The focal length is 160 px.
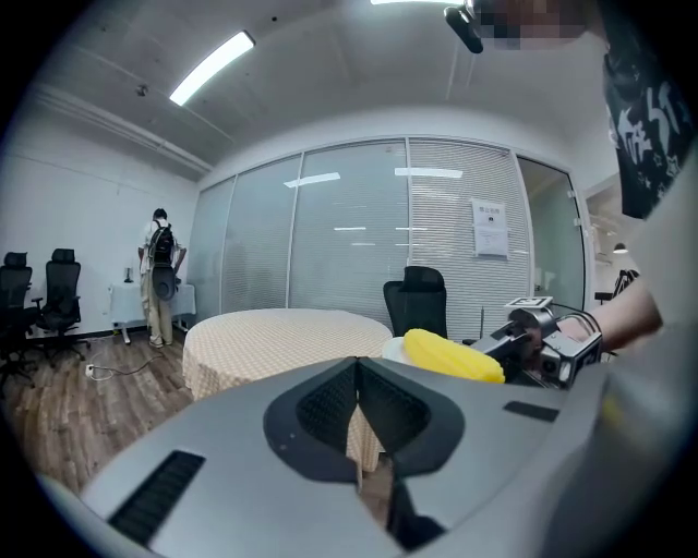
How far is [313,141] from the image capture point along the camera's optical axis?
1.502 meters

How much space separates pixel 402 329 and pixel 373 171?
4.449 feet

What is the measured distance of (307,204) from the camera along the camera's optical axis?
1498mm

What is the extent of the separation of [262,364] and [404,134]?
79.05 inches

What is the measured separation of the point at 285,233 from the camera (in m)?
1.547

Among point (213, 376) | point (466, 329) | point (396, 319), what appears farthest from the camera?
point (466, 329)

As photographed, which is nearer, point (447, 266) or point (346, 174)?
point (447, 266)

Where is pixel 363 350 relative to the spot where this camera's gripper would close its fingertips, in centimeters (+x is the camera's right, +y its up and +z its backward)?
(3.6, -20.2, -45.1)

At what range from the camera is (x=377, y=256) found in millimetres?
1320

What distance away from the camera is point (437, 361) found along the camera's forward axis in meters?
0.144

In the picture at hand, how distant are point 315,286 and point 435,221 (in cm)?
115.5

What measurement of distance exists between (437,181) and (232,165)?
8.919 ft

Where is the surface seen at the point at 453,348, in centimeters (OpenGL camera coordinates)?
(10.5, -7.1, -14.7)

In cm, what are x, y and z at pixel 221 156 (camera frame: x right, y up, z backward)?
(-216.0, 205.5, -193.3)

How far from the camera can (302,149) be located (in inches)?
59.86

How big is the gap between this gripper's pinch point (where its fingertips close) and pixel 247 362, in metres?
0.463

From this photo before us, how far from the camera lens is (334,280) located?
1409mm

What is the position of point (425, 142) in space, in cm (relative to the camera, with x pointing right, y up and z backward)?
(70.5, 130.4, -121.5)

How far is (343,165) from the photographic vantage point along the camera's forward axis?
1416 millimetres

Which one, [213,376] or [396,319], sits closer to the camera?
[213,376]

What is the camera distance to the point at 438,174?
119.3cm

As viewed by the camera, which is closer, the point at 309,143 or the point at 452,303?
the point at 452,303

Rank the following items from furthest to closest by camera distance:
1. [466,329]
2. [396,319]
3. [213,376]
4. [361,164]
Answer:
[361,164] > [466,329] > [396,319] > [213,376]

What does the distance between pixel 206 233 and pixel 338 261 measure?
2.149 meters

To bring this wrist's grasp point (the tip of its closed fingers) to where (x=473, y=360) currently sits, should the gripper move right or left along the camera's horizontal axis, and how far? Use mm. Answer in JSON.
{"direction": "right", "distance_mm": 102}

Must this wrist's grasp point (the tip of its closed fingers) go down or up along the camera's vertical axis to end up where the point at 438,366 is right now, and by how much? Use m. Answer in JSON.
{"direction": "down", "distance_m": 0.033}

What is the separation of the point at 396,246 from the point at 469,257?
0.596m
